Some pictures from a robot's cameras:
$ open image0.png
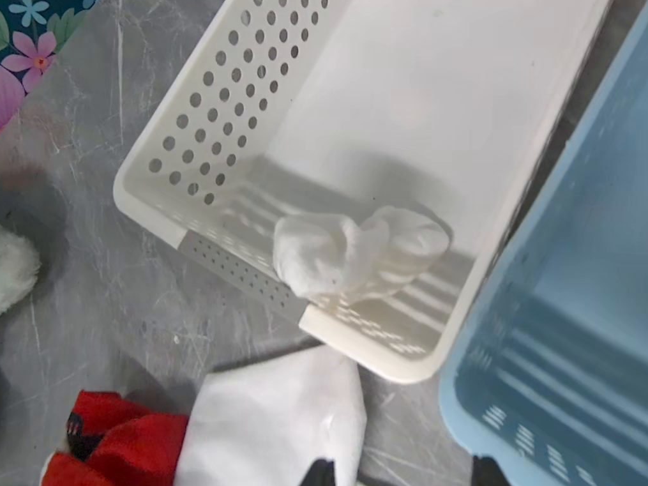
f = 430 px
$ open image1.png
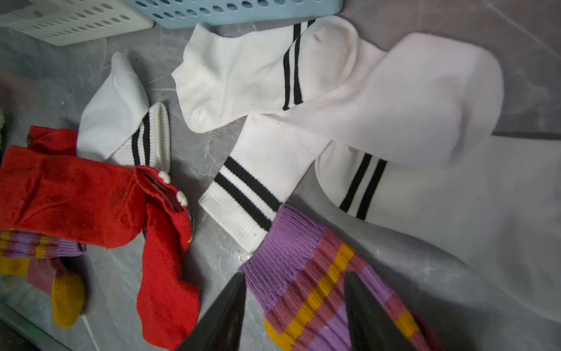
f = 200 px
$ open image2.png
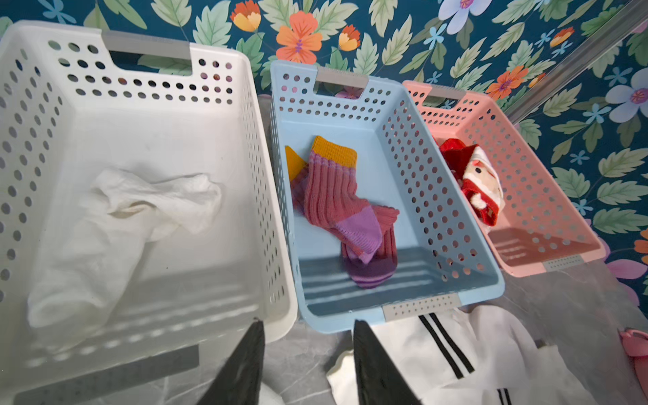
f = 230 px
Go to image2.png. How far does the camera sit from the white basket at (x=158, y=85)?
267 millimeters
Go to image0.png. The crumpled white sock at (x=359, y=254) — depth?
199 millimeters
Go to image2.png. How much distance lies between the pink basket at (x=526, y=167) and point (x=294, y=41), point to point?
419 millimeters
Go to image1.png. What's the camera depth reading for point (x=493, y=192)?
124 millimeters
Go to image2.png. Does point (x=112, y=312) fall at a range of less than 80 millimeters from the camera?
no
